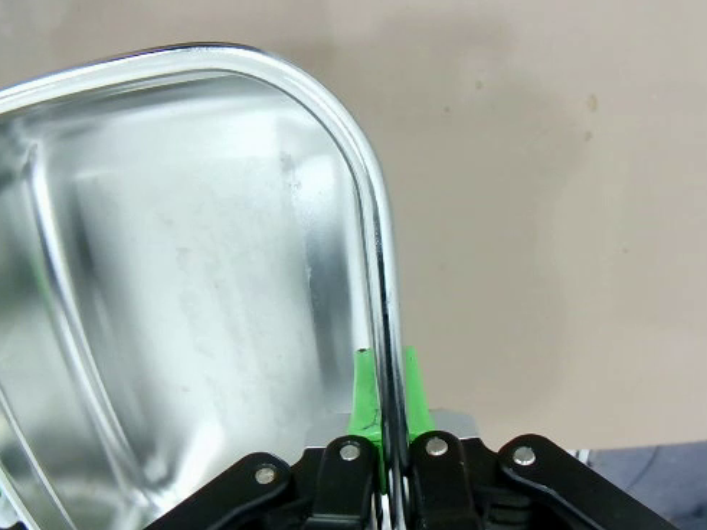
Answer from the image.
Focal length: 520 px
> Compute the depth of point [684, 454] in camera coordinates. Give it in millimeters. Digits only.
1334
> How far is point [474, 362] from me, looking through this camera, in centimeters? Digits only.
38.4
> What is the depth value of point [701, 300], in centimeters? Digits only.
34.4
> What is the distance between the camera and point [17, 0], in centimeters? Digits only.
32.6
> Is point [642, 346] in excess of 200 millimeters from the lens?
Yes
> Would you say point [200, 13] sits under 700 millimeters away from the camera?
Yes
